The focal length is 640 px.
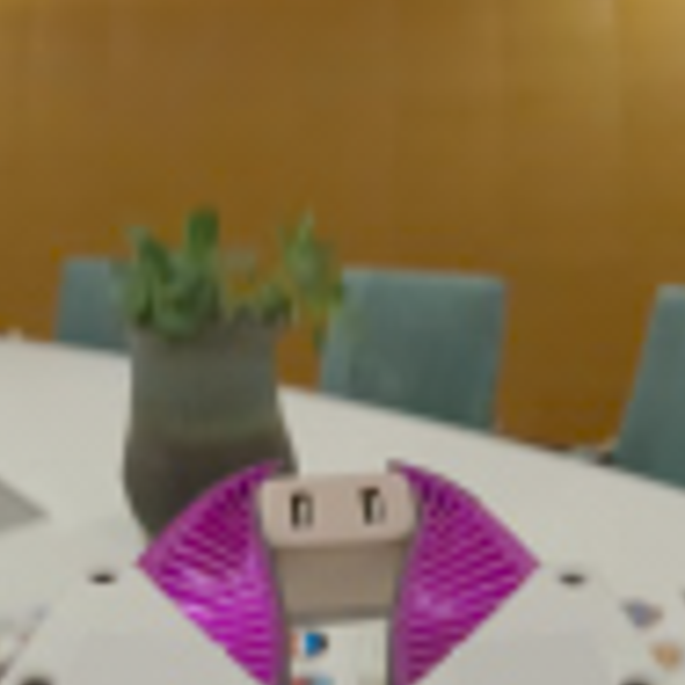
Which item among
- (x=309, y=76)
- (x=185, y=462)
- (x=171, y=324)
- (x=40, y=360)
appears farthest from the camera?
(x=309, y=76)

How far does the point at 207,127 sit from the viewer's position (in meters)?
3.211

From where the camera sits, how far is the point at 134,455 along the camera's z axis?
66.9 cm

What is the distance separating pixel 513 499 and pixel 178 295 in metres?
0.530

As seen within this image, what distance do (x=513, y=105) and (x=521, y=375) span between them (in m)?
1.135

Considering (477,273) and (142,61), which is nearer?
(477,273)

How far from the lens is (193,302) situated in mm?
610

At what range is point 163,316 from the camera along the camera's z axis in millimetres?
594

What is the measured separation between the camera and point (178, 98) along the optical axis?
3182mm

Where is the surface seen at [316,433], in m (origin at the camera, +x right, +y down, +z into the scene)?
(-0.044, 0.160, 1.108)

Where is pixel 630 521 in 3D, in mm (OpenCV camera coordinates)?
(363, 243, 740)

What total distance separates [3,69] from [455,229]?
2.554 metres

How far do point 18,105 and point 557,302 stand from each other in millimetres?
2911

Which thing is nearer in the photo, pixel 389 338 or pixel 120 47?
pixel 389 338

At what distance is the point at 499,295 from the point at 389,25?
1840 millimetres

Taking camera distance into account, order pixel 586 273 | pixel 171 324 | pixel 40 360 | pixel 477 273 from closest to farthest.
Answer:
pixel 171 324
pixel 40 360
pixel 586 273
pixel 477 273

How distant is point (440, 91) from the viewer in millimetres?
2622

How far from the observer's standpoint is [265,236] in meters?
3.154

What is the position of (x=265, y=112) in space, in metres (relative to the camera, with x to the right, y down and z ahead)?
(-0.392, -1.151, 3.067)

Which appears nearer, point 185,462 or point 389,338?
point 185,462

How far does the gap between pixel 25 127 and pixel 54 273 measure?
817mm

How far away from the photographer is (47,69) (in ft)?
9.798

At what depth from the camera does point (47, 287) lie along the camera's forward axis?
10.424 feet
